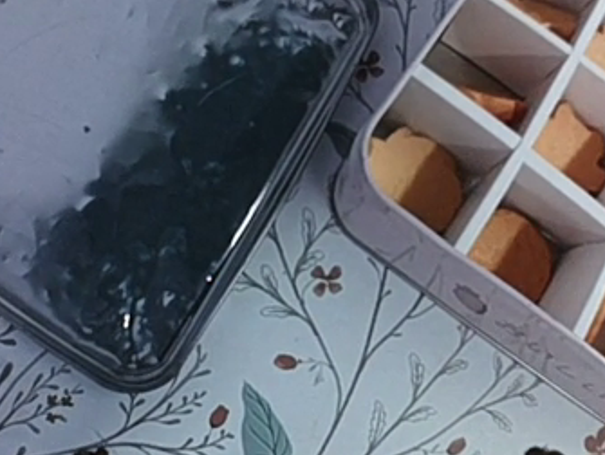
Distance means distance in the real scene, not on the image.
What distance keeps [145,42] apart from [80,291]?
0.10 metres

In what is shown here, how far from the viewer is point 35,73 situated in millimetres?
223

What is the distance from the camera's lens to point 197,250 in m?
0.22

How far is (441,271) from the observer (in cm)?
19.2

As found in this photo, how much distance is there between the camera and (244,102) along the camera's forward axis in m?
0.23

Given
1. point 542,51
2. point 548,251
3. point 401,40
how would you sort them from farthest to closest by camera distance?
point 401,40
point 548,251
point 542,51

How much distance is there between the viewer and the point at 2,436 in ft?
0.66

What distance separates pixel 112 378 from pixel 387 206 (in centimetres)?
11.2

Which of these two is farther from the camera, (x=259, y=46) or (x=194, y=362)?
(x=259, y=46)

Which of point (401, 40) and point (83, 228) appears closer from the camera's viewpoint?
point (83, 228)

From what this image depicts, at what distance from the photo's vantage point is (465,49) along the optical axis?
0.758 feet

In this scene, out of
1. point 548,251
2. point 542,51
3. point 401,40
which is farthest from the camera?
point 401,40

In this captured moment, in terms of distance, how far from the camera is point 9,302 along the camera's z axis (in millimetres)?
207

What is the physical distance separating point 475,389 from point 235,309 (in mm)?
94

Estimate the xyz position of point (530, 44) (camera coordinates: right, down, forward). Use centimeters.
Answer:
(8.1, -6.4, 20.1)

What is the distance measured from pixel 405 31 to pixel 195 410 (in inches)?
6.70

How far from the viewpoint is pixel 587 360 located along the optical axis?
0.17 meters

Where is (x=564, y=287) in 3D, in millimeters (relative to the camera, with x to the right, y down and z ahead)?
(91, 22, 202)

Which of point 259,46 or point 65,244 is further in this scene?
point 259,46

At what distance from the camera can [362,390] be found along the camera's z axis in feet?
0.71

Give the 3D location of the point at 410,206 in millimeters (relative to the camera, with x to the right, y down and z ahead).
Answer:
(37, -7, 209)

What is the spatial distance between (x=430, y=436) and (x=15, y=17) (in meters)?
0.23

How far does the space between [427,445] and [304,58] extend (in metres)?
0.15
